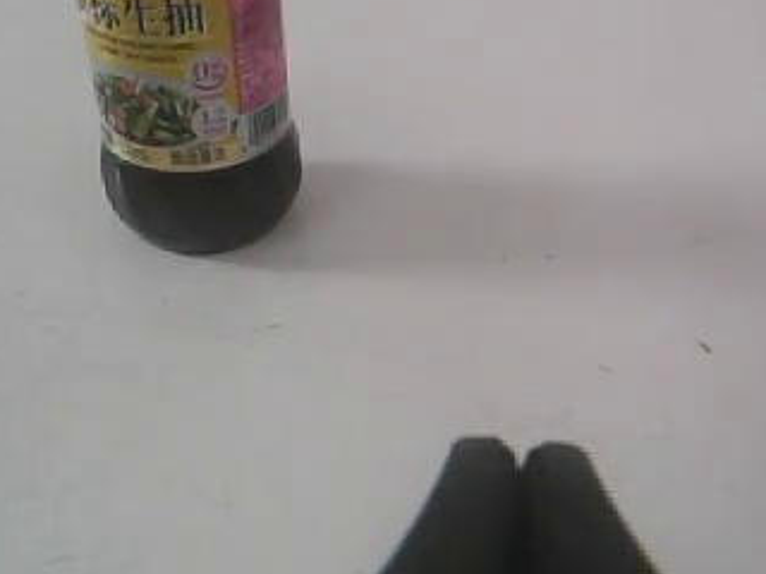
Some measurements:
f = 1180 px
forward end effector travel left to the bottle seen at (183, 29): 24cm.
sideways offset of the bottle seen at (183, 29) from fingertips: Left by 9cm.
